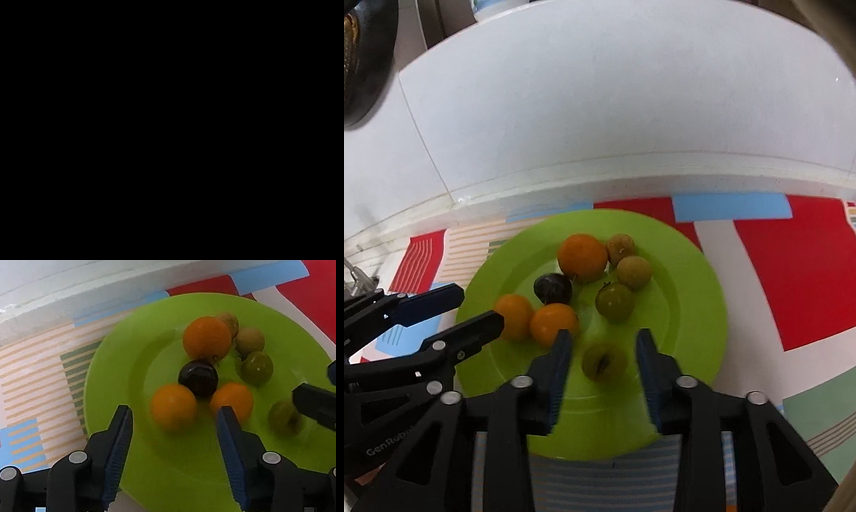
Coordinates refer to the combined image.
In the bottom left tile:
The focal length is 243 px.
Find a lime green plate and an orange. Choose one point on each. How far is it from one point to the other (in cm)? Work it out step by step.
Lime green plate: pixel (161, 481), depth ≈ 13.9 cm
Orange: pixel (174, 406), depth ≈ 15.7 cm
Offset in the image plane ≈ 4.7 cm
Depth offset = 15.7 - 13.9 = 1.8 cm
Total distance = √(offset in the image plane² + depth offset²) = √(4.7² + 1.8²) = 5.0 cm
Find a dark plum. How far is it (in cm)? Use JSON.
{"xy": [198, 377], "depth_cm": 17.7}
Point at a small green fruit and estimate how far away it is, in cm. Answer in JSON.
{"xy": [283, 417], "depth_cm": 15.8}
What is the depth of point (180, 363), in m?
0.212
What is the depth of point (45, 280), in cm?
20.4
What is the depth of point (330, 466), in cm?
13.7
